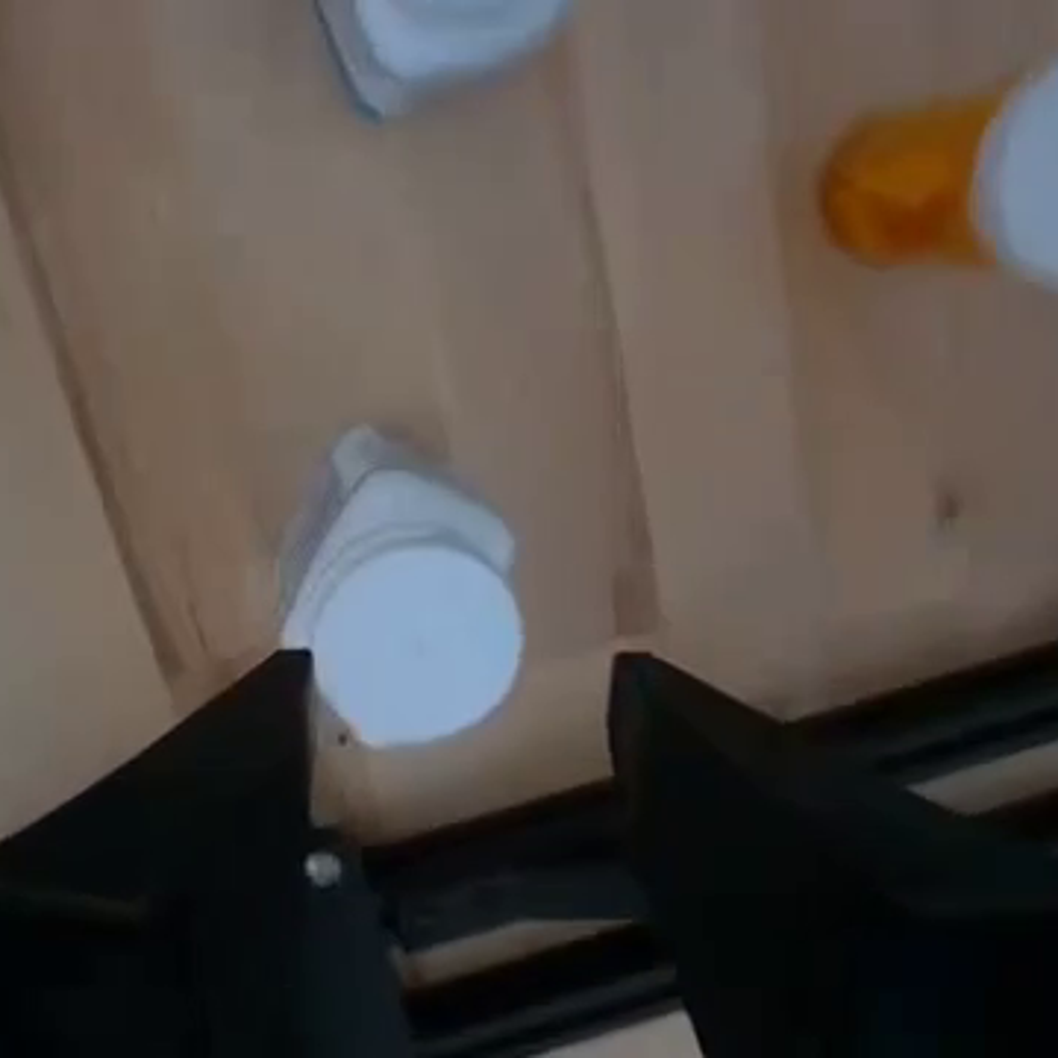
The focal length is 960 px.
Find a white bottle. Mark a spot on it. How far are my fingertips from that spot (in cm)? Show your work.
Where the fingertips would meet: pixel (479, 704), depth: about 11.0 cm
White bottle: pixel (401, 548), depth: about 16.3 cm
Forward = object depth - fingertip depth = 16.3 - 11.0 = 5.3 cm
Right of the fingertips: about -0.8 cm
Down from the fingertips: about -1.7 cm
Straight-line distance = sqrt(forward^2 + right^2 + down^2) = sqrt(5.3^2 + (-0.8)^2 + (-1.7)^2) = 5.6 cm
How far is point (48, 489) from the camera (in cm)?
23.6
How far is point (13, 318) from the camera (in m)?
0.23
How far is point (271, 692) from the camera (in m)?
0.09
